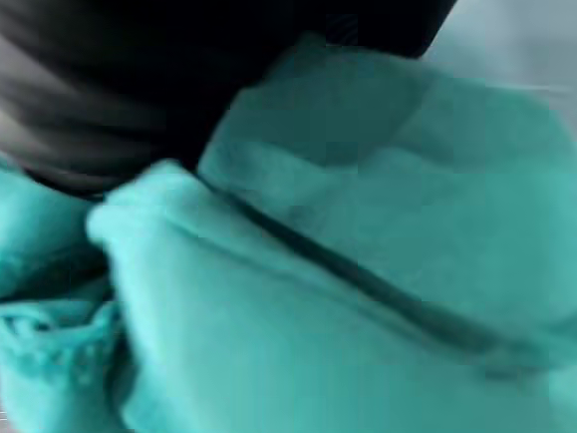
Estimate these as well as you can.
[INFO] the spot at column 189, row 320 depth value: 0.050 m
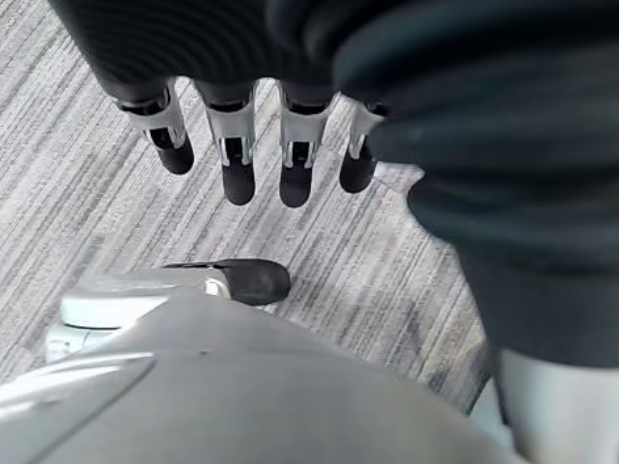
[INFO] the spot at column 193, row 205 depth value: 0.532 m
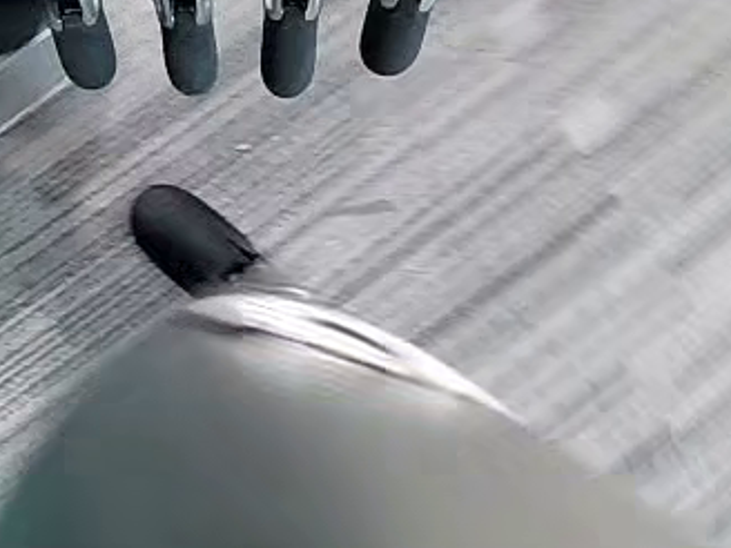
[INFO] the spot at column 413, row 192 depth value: 0.589 m
